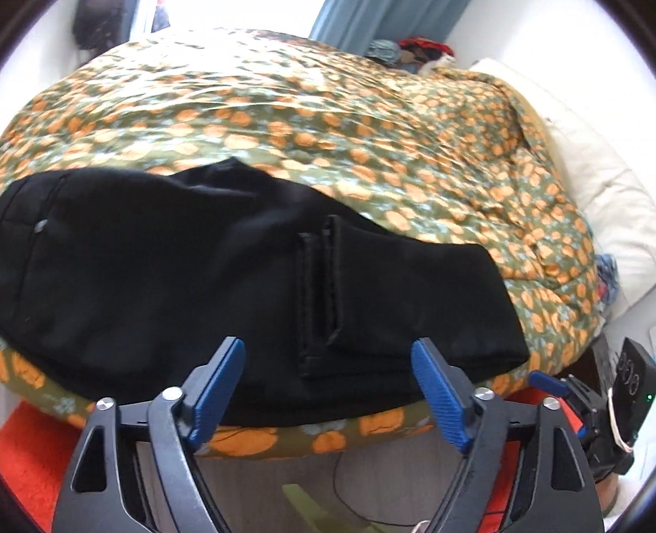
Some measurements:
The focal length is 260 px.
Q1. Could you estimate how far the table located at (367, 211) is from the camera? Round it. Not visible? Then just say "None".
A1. None

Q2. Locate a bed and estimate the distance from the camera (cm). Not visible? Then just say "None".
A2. (372, 120), 56cm

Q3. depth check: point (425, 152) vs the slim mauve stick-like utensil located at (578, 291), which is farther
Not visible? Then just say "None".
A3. None

